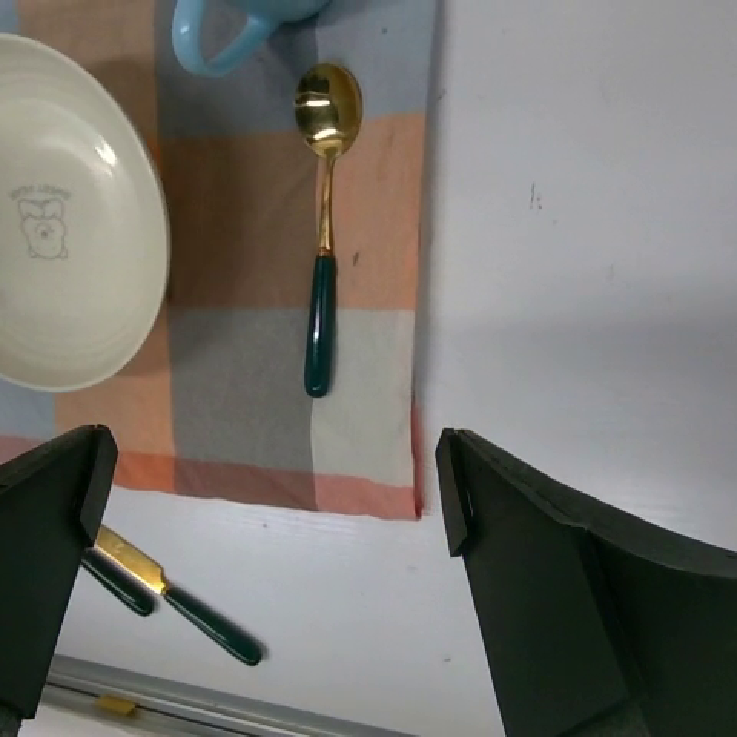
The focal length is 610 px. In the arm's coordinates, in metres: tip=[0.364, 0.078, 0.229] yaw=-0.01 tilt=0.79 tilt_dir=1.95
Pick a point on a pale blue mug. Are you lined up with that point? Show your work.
Pale blue mug: at (257, 34)
Where the gripper would land if lowered vertically: (422, 345)
Offset right in the image ~ -0.085 m
Offset up in the image ~ 0.165 m
Image right, in the arm's axes = (cos(yaw), sin(yaw)) = (cos(-0.01), sin(-0.01)) = (1.000, -0.010)
Image up, in the arm's axes = (-sin(yaw), cos(yaw)) = (0.010, 1.000)
Move = offset right * image right + offset up * image up = -0.085 * (1.000, -0.010) + 0.165 * (0.010, 1.000) = (-0.083, 0.166) m
Target = tip + move = (0.364, 0.078) + (-0.083, 0.166) = (0.281, 0.244) m
Length of the move = sqrt((-0.083)**2 + 0.166**2) = 0.186 m
Lined up (within 0.02 m)? 0.186 >= 0.02, so no
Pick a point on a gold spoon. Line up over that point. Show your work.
Gold spoon: at (329, 92)
Where the gripper would land if lowered vertically: (422, 345)
Offset right in the image ~ -0.050 m
Offset up in the image ~ 0.137 m
Image right, in the arm's axes = (cos(yaw), sin(yaw)) = (cos(-0.01), sin(-0.01)) = (1.000, -0.010)
Image up, in the arm's axes = (-sin(yaw), cos(yaw)) = (0.010, 1.000)
Move = offset right * image right + offset up * image up = -0.050 * (1.000, -0.010) + 0.137 * (0.010, 1.000) = (-0.049, 0.138) m
Target = tip + move = (0.364, 0.078) + (-0.049, 0.138) = (0.315, 0.216) m
Length of the move = sqrt((-0.049)**2 + 0.138**2) = 0.146 m
Lined up already (within 0.02 m)? 0.146 >= 0.02, so no
